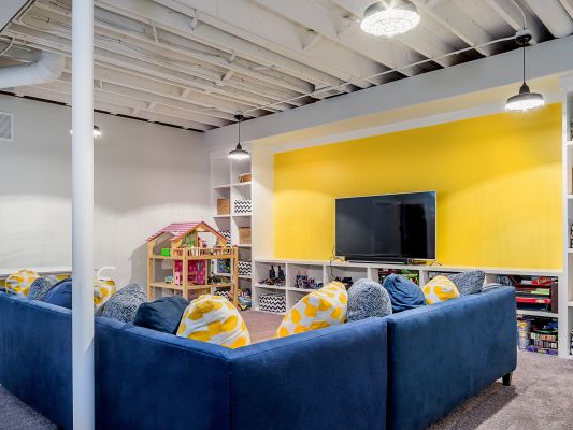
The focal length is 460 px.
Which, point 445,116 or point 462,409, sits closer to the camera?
point 462,409

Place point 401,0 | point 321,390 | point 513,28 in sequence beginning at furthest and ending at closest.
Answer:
1. point 513,28
2. point 401,0
3. point 321,390

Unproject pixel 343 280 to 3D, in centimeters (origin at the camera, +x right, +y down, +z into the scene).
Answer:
(70, 81, 573)

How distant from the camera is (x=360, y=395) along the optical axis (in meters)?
2.02

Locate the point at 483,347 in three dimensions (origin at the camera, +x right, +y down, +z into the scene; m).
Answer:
(1.22, 0.83, 2.90)

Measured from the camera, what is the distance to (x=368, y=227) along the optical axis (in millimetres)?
5513

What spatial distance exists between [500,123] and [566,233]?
4.44ft

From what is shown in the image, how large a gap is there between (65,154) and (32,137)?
1.38ft

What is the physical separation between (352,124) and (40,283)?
3821 millimetres

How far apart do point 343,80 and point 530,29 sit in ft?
5.74

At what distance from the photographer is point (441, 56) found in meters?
4.24

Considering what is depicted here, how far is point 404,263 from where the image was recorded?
202 inches

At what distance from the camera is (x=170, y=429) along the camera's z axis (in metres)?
1.74

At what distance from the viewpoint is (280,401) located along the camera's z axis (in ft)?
5.44

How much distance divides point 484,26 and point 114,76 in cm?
359

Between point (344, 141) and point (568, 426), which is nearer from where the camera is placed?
point (568, 426)

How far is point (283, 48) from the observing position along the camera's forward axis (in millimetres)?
4028

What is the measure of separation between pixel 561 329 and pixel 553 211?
1125 mm

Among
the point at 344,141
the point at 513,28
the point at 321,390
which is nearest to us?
the point at 321,390

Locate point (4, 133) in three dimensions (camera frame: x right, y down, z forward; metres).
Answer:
(-3.27, -0.94, 5.30)

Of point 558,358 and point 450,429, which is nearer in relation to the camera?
point 450,429

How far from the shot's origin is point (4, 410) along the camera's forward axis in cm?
287

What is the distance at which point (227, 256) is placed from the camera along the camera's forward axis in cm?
628
